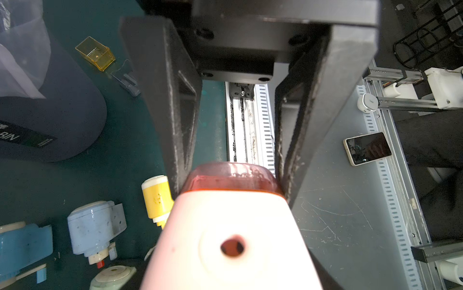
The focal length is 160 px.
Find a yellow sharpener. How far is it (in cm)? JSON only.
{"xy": [95, 52], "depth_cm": 39.4}
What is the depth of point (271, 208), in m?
0.07
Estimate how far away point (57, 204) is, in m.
0.32
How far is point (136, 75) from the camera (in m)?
0.07
